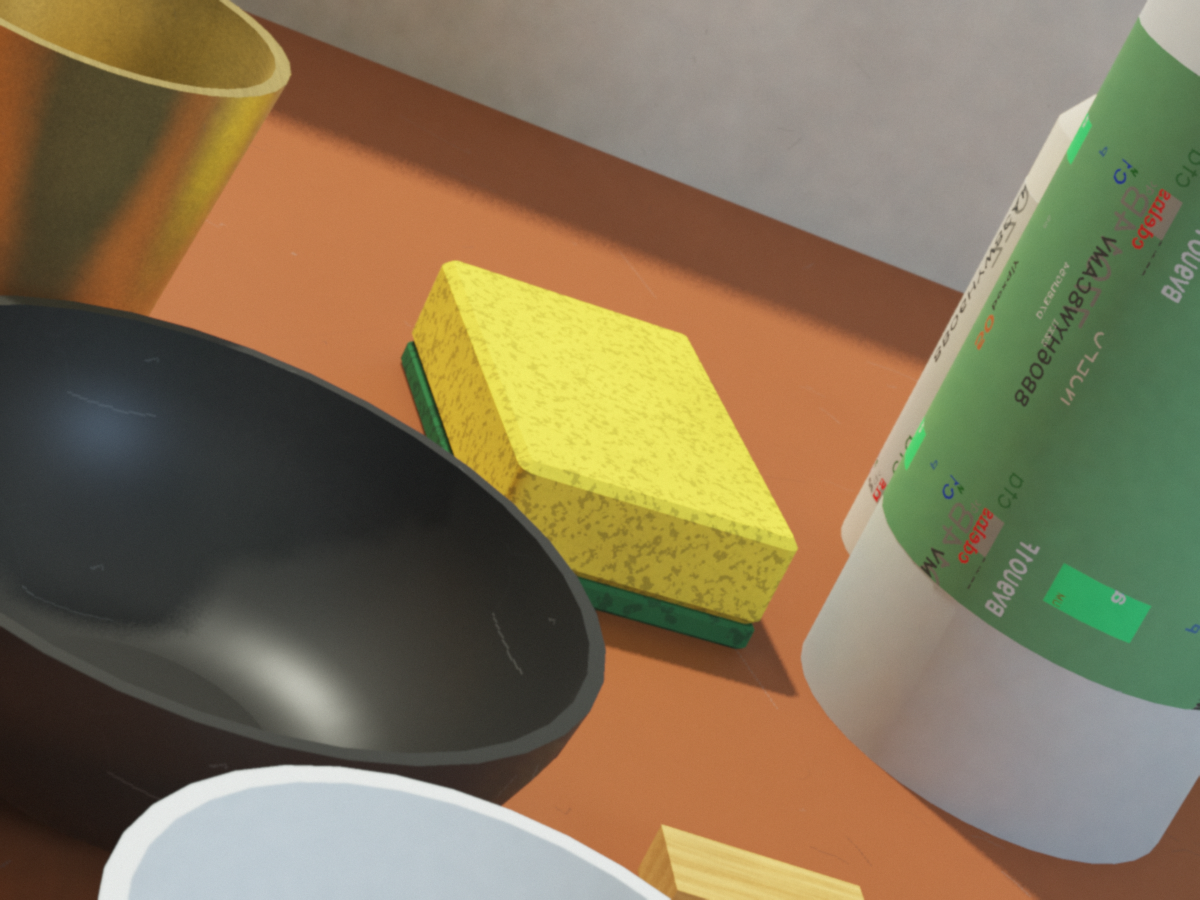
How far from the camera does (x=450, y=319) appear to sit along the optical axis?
639 millimetres

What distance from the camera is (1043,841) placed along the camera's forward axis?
0.581m

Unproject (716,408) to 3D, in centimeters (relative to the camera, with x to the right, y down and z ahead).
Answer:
(2.7, -0.9, 64.4)

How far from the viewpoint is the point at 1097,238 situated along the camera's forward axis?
0.551 meters

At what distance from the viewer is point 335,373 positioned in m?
0.643

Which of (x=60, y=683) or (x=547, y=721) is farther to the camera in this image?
(x=547, y=721)

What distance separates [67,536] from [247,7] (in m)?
0.385

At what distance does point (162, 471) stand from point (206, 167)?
0.185ft

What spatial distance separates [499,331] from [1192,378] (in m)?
0.162

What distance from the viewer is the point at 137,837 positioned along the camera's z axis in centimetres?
31.1

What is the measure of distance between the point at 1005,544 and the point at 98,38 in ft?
0.677

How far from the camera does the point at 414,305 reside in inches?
27.58

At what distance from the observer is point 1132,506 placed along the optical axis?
55.1 centimetres

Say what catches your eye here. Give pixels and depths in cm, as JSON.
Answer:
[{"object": "bowl", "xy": [254, 582], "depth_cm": 50.9}]

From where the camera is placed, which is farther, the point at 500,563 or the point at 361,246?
the point at 361,246

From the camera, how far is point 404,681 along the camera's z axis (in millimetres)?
495

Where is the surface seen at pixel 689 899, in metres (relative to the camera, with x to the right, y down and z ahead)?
(0.015, 0.077, 0.486)

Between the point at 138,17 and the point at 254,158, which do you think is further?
the point at 254,158
